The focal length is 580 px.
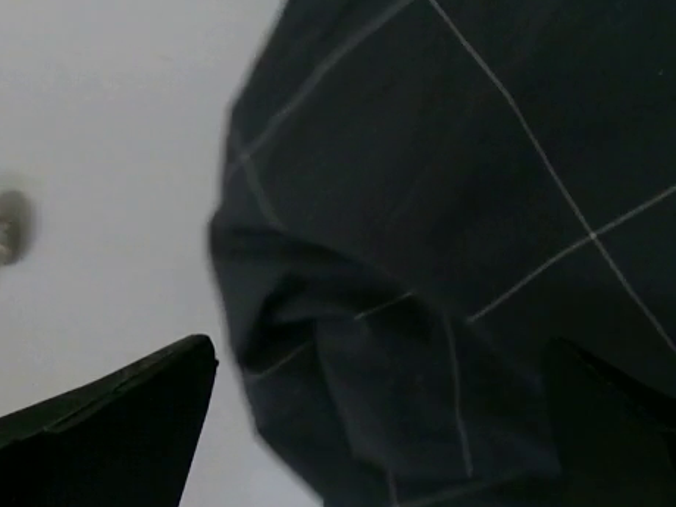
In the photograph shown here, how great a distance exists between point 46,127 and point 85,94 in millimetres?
36

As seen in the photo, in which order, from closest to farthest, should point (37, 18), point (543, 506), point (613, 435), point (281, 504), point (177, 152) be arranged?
1. point (613, 435)
2. point (543, 506)
3. point (281, 504)
4. point (177, 152)
5. point (37, 18)

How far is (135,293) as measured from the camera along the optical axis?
1.092 feet

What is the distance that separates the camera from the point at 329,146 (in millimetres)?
208

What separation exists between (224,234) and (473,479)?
138 mm

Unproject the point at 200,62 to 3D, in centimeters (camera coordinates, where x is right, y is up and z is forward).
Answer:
(-7.3, 10.2, 32.2)

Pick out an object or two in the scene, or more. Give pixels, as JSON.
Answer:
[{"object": "cloth", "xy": [532, 178]}]

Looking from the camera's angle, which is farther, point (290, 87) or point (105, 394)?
point (290, 87)

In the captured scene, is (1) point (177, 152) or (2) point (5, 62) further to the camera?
(2) point (5, 62)

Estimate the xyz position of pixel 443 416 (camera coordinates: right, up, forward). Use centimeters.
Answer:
(4.0, -6.2, 21.5)

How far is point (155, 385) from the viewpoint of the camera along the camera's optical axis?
118mm

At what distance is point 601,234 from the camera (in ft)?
0.58

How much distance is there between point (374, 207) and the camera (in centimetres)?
20.0

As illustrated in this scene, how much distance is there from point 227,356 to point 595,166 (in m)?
0.20

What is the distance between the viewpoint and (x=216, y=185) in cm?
31.4

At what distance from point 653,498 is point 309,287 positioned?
0.514 feet

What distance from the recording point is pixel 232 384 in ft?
0.98

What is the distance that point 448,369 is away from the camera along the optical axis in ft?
0.70
